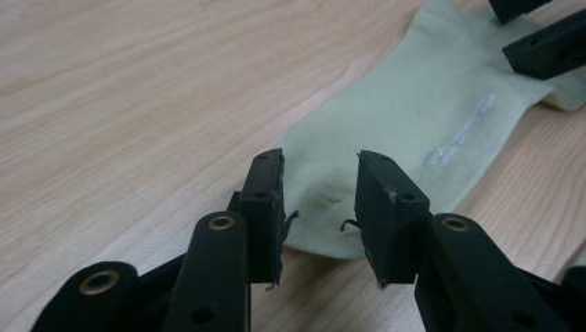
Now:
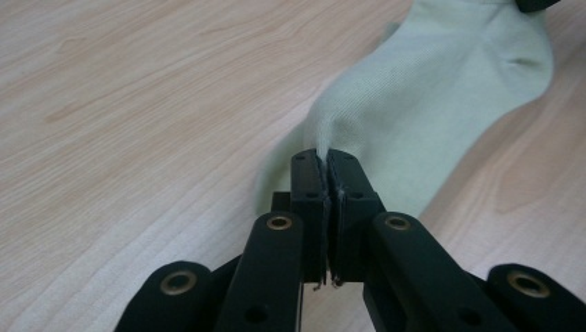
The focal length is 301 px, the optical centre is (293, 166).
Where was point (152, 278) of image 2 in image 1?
on the gripper
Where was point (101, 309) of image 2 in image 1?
out of view
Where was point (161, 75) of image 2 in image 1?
[147, 47]
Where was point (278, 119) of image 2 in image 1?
[294, 106]
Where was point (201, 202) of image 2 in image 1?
[186, 211]
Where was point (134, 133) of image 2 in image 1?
[106, 116]
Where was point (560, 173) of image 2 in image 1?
out of view
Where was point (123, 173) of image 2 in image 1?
[85, 167]
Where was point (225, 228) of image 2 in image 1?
hidden
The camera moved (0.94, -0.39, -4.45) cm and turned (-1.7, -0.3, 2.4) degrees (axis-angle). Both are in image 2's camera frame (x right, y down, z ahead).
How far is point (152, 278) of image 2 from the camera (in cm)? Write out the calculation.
In image 1: it moves with the camera, so can't triangulate
Depth: about 6.0 cm
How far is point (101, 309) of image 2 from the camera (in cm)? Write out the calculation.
In image 1: out of view, so can't triangulate
Depth: about 14.0 cm
